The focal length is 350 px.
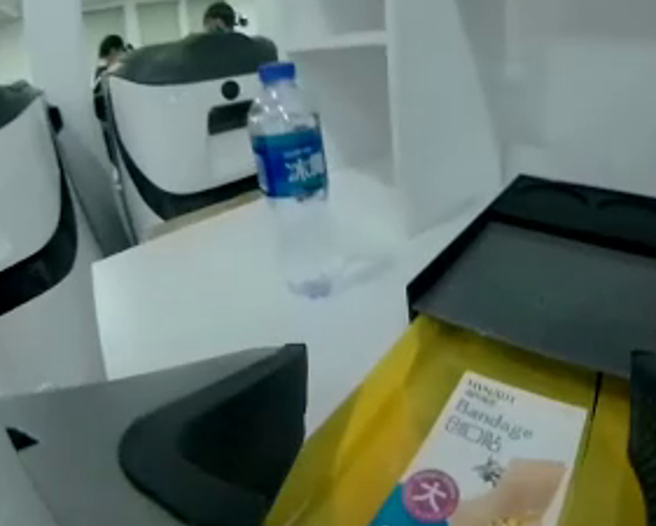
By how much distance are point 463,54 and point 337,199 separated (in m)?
0.304

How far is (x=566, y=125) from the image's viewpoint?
1.431ft

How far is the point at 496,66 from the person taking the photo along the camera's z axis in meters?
0.405

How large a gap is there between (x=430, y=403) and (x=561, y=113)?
0.482 m

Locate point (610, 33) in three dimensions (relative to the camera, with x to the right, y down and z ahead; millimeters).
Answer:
(374, -309, 304)

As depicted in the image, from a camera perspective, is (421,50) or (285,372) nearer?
(285,372)

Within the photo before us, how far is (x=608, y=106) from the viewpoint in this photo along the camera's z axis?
0.361 metres

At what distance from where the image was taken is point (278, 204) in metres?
0.329

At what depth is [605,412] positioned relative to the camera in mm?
193

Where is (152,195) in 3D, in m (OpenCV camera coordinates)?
(-0.493, -0.164, 1.003)

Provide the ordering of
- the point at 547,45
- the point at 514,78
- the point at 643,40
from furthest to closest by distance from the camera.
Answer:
the point at 514,78 → the point at 547,45 → the point at 643,40

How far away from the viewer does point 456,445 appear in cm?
21.0

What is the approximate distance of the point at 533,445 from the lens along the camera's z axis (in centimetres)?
19.0

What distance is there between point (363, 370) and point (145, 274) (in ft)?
1.121

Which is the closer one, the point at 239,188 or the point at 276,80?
the point at 276,80

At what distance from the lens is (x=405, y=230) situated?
0.449 metres

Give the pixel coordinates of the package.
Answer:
(468, 494)

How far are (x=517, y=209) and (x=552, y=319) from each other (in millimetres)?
148
